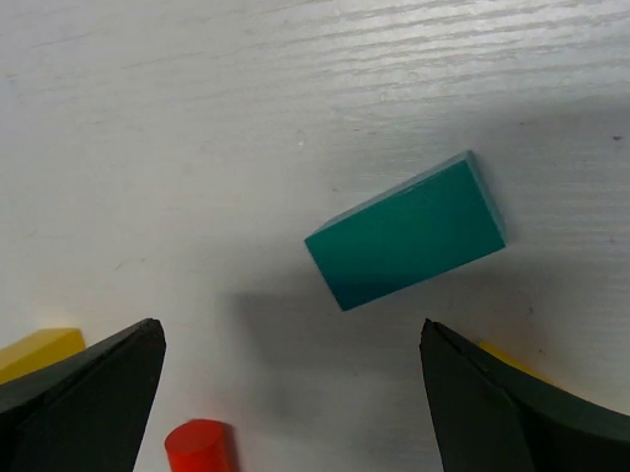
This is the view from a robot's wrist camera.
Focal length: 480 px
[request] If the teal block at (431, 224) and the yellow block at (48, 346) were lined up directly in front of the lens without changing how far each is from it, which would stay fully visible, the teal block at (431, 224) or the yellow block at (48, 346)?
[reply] the teal block
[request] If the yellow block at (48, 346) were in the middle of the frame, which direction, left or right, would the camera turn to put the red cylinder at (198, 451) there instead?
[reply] right
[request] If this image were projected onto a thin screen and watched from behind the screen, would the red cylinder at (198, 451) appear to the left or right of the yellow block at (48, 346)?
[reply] left
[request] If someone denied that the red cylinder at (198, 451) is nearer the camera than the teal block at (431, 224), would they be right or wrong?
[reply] right
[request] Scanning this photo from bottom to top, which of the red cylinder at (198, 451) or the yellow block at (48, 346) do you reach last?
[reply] the yellow block
